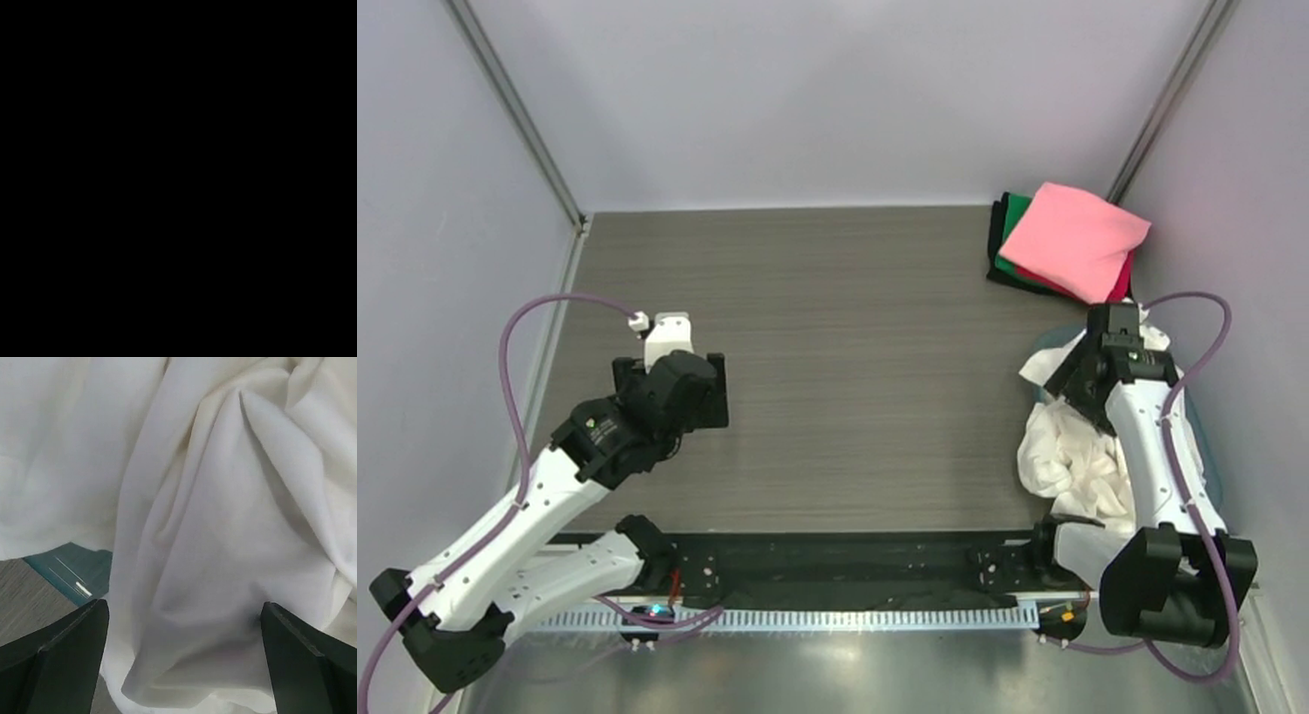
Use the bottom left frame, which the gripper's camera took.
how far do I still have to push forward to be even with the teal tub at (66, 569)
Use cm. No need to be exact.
approximately 8 cm
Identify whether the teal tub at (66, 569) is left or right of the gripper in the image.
left
